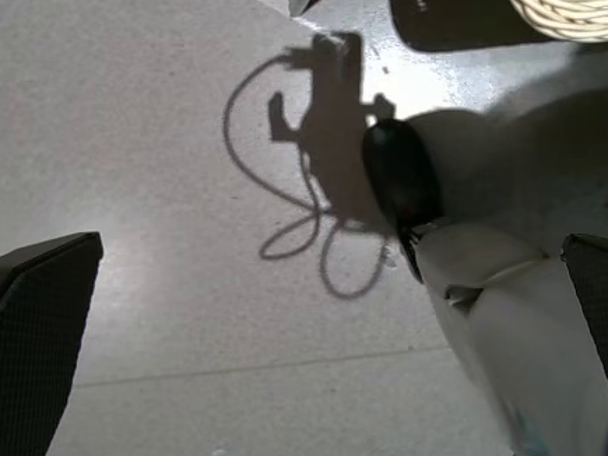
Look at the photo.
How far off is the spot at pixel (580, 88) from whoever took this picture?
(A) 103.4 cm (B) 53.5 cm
B
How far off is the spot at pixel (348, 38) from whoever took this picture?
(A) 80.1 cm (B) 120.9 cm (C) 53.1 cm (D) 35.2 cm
C
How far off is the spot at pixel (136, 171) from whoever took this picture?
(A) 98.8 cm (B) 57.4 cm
B
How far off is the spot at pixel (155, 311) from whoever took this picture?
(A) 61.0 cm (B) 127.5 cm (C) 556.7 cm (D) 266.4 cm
A
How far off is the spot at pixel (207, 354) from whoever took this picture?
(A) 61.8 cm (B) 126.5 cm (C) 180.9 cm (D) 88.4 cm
A
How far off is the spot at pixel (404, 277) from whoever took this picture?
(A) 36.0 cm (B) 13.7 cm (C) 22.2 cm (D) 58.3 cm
D
